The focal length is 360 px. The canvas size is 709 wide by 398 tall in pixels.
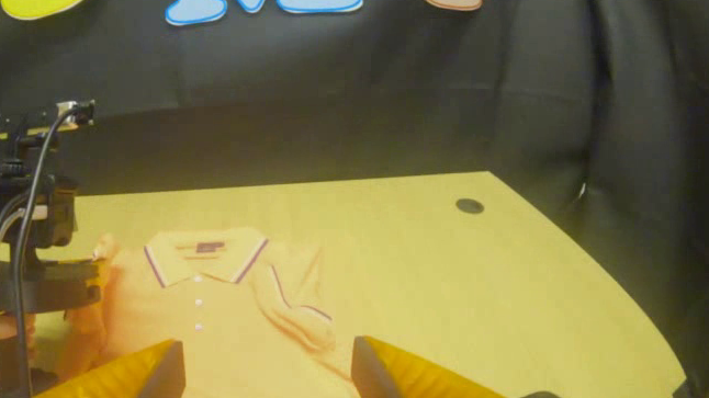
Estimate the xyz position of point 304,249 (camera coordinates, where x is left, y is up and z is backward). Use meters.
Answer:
(0.066, -0.077, -0.466)

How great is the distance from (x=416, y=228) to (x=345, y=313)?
214 mm

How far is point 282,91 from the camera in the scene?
590mm

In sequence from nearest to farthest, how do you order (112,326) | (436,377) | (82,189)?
(436,377) → (112,326) → (82,189)

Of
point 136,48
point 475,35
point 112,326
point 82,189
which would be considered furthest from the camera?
point 475,35

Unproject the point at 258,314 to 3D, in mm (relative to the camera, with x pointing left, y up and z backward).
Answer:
(100, -144, -356)

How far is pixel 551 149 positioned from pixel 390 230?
1.790ft

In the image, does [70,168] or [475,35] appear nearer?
[70,168]

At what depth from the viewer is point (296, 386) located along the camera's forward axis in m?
0.282

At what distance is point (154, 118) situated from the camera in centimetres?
54.3

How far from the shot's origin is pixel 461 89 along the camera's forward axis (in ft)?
2.229

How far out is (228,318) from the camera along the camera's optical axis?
0.343 metres

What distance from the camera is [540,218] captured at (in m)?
0.578

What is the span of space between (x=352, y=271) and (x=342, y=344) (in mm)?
125

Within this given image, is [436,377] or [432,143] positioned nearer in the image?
[436,377]

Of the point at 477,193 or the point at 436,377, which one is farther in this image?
the point at 477,193

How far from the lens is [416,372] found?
117 millimetres

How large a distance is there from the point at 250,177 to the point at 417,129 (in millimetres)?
348

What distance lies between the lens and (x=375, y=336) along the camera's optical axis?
350mm

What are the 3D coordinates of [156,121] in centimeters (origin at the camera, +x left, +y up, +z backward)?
(35.0, 16.3, -54.6)

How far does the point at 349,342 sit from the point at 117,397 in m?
0.285

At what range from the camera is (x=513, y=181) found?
81.0 cm

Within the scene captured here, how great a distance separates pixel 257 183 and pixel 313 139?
0.144 metres
